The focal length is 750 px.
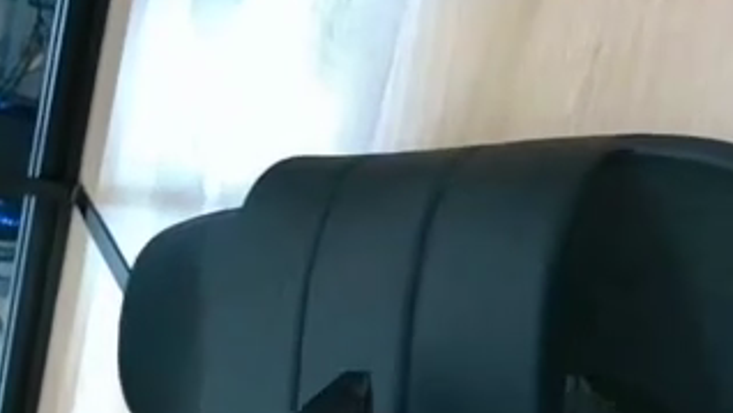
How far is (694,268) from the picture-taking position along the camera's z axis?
0.106 meters

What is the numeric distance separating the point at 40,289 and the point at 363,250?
0.328m

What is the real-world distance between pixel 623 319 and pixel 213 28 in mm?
221

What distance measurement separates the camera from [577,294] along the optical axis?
0.104 meters

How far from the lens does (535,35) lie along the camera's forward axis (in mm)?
169

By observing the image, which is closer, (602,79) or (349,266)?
(349,266)

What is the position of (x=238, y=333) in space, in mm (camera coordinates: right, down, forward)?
(-23, 23, 136)

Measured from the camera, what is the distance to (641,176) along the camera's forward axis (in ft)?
0.361

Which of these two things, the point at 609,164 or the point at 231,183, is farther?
the point at 231,183

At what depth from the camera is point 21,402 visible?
1.316ft

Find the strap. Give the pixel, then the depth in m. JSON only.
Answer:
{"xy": [471, 319], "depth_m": 0.107}

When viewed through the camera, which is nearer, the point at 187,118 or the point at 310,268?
the point at 310,268

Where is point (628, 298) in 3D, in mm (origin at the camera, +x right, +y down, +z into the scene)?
(38, 13, 107)

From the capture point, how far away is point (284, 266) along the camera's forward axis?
133 millimetres

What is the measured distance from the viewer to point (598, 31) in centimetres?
15.7

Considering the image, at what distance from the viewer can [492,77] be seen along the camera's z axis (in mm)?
177

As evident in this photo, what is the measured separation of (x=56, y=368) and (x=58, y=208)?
0.271 ft

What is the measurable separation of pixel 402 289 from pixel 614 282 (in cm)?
3.2
